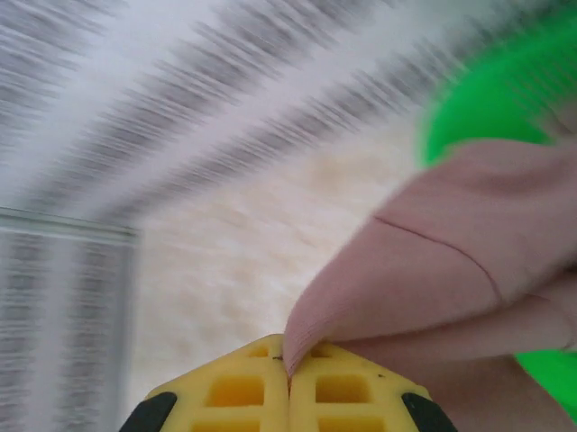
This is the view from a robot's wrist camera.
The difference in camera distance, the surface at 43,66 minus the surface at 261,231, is -24.0 centimetres.
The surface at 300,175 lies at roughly 51.1 centimetres from the camera.
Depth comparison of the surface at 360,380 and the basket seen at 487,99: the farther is the basket seen at 487,99.
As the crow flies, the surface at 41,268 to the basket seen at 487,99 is 83.5 centimetres.
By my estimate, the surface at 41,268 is 73.1 centimetres from the camera.
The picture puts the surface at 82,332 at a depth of 76.7 centimetres.
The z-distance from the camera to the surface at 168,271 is 71.7 centimetres.
